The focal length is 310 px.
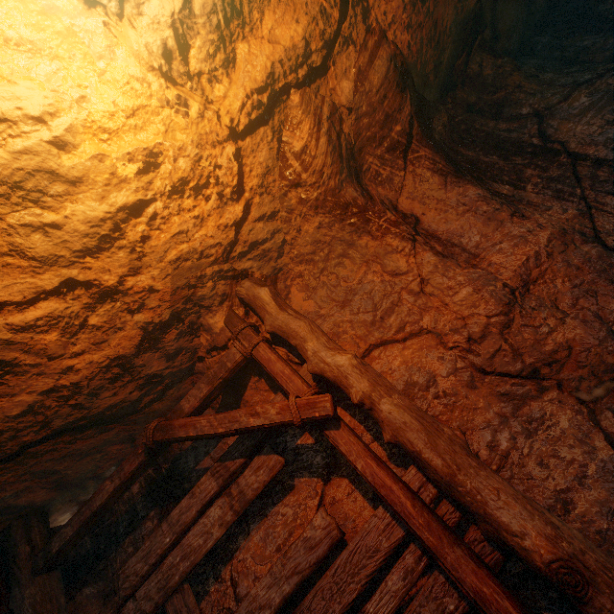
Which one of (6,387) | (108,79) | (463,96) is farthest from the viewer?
(463,96)

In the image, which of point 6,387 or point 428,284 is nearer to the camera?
point 6,387

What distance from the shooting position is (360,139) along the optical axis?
354cm

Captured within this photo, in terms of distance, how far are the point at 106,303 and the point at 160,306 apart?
492mm

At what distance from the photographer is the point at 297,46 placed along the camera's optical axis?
2676mm

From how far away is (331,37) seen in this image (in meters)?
2.80

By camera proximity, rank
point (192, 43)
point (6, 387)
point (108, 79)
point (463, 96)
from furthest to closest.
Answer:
point (463, 96) > point (6, 387) > point (192, 43) > point (108, 79)

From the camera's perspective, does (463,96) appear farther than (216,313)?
Yes

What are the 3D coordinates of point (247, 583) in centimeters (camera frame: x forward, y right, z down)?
(258, -50, 233)

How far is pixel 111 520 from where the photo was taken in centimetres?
371

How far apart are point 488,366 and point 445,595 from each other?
185cm

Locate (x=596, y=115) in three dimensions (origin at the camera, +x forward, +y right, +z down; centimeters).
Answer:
(376, 354, -234)

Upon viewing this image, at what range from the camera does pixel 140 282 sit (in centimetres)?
279

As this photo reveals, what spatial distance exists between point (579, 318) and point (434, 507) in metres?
2.15

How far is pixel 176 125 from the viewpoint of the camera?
2346mm

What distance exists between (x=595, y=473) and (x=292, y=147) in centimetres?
391

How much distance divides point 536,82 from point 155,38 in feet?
16.2

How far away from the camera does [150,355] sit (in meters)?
3.29

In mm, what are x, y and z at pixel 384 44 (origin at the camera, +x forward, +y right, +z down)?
(3094, 778, -2644)

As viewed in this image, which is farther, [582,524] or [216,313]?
[216,313]

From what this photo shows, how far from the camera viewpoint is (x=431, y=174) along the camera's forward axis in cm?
367

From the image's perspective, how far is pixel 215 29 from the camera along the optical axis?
227 centimetres

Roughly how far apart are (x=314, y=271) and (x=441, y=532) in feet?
9.29
